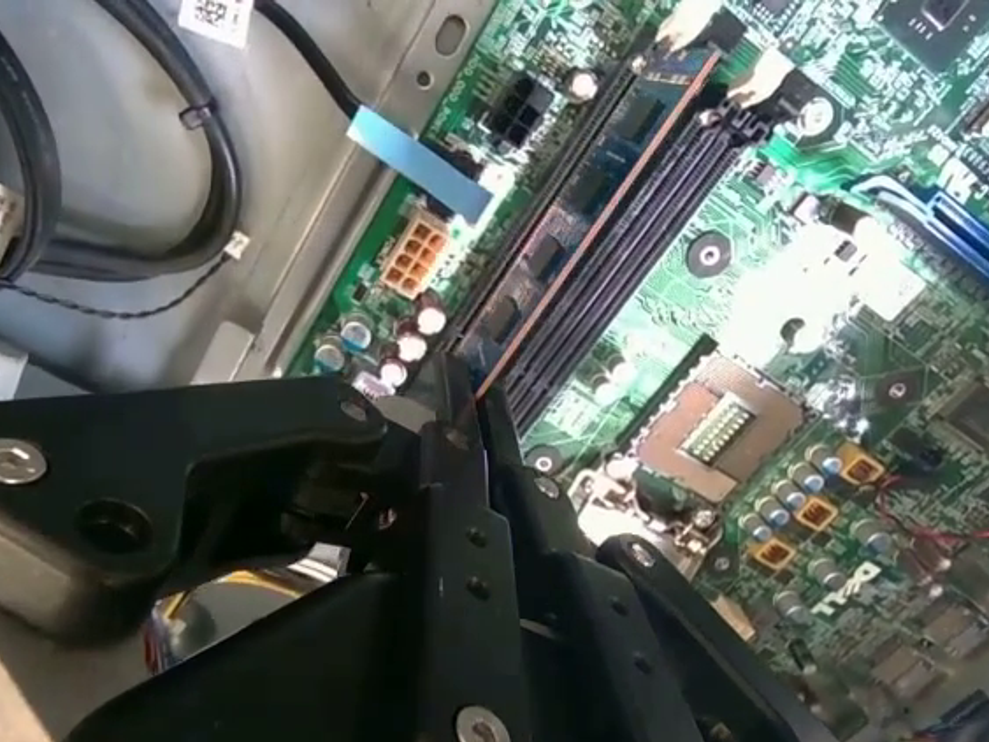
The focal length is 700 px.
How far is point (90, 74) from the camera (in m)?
0.175
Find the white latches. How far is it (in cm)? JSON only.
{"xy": [761, 72], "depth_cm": 14.8}
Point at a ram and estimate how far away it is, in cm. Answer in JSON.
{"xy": [594, 185], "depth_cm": 16.9}
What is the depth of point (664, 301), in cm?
19.0
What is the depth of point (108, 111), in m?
0.179
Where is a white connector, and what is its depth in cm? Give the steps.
Position in the image: (410, 264)
Opposite edges: (395, 291), (434, 214)
Apparent span = sqrt((434 - 395)**2 + (291 - 214)**2) = 86 px
True span ~ 2.1 cm
Depth = focal length * true span / apparent span = 700 * 2.1 / 86 = 17.1 cm
